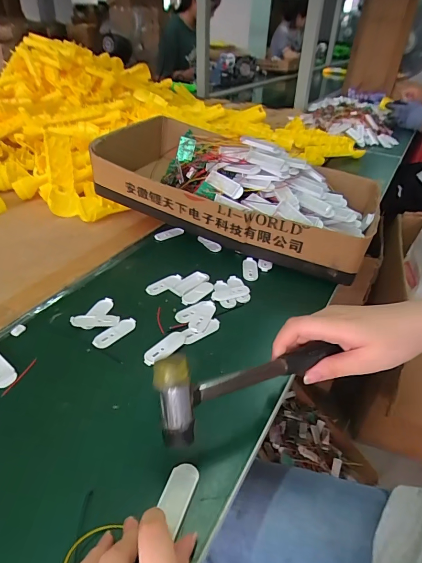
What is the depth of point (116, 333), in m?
0.37
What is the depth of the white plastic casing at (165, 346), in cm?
36.0
